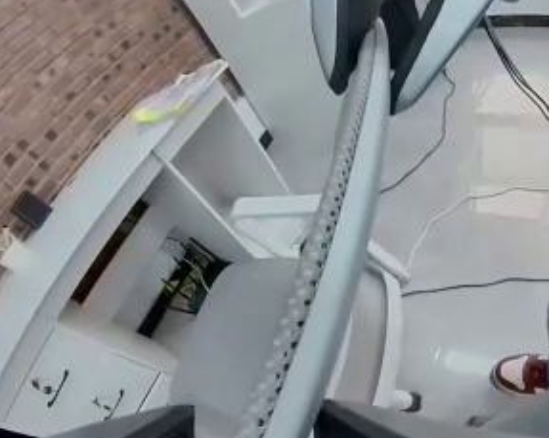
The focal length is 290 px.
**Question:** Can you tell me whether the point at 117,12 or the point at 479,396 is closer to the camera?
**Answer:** point at 479,396

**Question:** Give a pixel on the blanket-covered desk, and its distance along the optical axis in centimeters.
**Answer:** Can't see any blanket-covered desk

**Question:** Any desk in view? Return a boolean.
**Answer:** True

